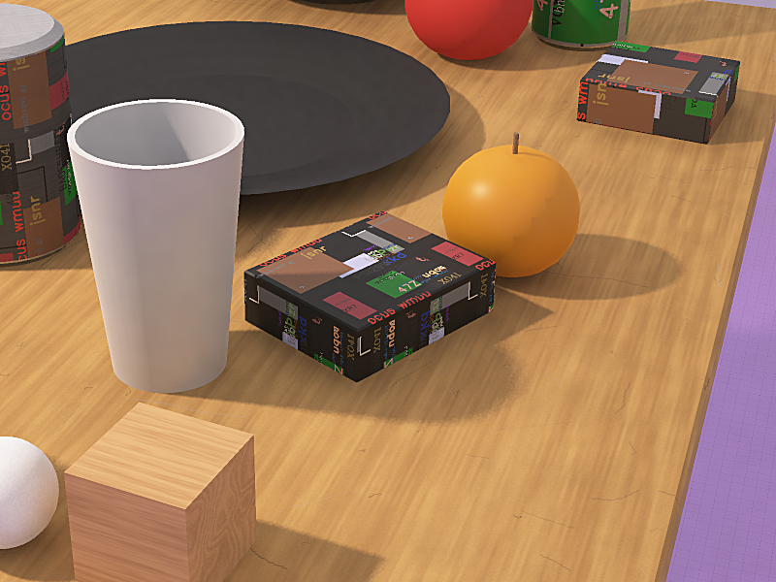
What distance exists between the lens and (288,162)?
81.6 centimetres

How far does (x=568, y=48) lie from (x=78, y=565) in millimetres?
591

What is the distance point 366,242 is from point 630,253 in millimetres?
142

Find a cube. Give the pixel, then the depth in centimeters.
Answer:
(162, 501), 48.0 centimeters

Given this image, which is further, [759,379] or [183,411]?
[759,379]

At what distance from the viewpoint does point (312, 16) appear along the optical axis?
104.2cm

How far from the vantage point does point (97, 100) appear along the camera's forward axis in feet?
2.899

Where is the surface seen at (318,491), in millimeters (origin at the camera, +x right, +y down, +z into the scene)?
(-26, 76, 563)

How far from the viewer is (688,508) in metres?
1.570

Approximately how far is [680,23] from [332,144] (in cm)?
33.4

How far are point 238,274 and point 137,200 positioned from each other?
0.150 m

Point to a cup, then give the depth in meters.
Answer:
(161, 235), 0.575 meters

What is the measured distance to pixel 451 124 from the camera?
2.880 feet

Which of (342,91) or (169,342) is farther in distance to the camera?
(342,91)

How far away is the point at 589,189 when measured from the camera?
2.635 feet

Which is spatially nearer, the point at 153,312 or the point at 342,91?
the point at 153,312

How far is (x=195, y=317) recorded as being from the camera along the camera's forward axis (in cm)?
60.3

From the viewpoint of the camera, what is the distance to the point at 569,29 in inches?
38.67

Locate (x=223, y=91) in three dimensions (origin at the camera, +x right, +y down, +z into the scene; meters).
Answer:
(-0.101, -0.122, 0.905)
